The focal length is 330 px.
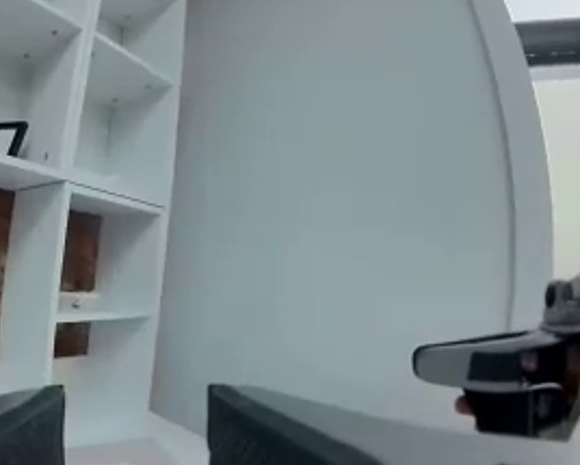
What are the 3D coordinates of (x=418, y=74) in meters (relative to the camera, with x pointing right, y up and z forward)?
(0.393, 0.436, 0.952)

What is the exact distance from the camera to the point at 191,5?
49.71 inches

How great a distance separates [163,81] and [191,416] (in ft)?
3.48

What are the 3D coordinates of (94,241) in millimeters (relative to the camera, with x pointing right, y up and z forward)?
(-573, -29, 857)

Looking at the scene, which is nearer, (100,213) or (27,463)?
(27,463)

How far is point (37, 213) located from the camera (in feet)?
1.63

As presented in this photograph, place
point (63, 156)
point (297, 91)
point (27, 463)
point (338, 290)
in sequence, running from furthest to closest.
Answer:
point (297, 91) > point (338, 290) > point (63, 156) > point (27, 463)

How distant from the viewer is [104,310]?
1.966 ft

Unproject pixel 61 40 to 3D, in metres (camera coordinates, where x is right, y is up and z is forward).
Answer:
(-0.437, 0.421, 0.506)

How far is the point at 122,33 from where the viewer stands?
0.87m

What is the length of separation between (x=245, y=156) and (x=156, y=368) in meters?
0.82

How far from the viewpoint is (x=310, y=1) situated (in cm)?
107.9

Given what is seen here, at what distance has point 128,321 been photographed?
2.350 feet

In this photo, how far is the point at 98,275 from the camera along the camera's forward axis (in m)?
0.77

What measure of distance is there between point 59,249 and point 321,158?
2.523ft

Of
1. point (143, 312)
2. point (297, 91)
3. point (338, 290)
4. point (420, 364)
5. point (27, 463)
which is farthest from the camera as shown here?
point (297, 91)

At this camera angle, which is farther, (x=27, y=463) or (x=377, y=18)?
(x=377, y=18)

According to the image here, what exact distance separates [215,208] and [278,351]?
1.639ft

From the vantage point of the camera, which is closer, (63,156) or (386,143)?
(63,156)

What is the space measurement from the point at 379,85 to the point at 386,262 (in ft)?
1.65

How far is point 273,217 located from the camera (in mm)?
1031

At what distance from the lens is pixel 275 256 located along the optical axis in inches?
39.86

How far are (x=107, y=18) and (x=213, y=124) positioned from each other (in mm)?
520
